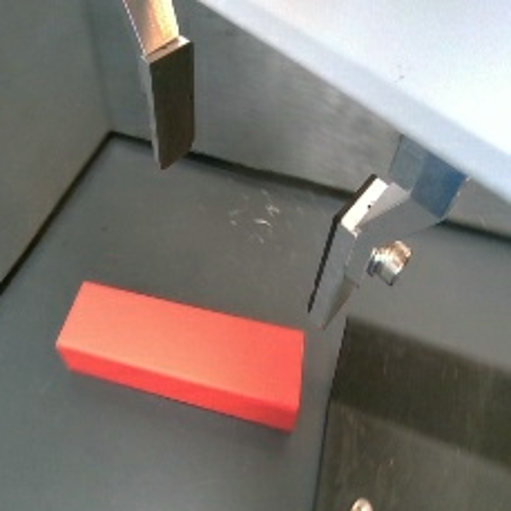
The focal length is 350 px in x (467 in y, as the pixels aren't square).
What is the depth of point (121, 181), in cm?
32.9
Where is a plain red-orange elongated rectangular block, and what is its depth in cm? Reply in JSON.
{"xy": [248, 369], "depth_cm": 20.5}
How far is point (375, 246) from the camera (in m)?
0.111
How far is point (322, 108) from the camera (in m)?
0.299
